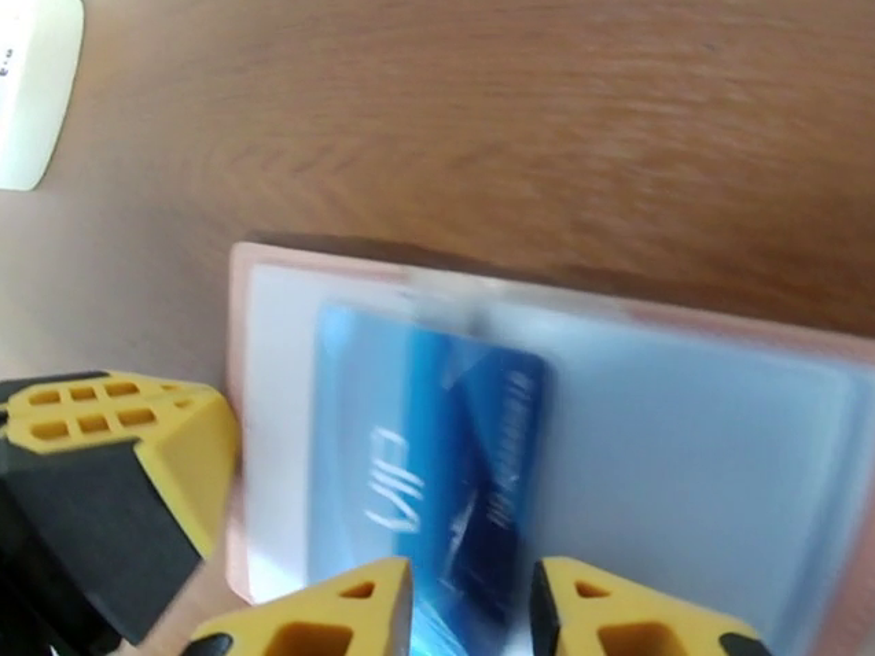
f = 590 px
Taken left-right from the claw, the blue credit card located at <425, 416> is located 1.5 centimetres to the left.
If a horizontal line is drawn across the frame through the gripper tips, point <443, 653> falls below it.
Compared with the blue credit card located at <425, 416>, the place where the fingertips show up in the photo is lower.
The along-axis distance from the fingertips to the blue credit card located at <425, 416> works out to 2.2 centimetres.
